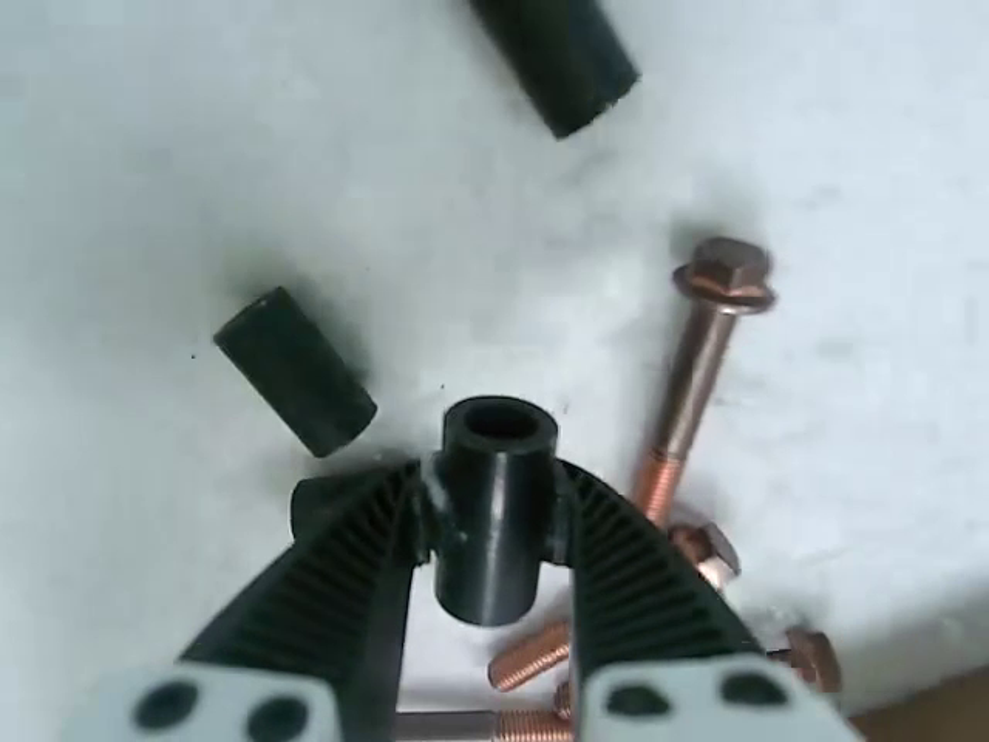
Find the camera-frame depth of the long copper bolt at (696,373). 14.6 cm
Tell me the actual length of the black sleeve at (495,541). 4.2 cm
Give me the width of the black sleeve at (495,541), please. 2.2 cm
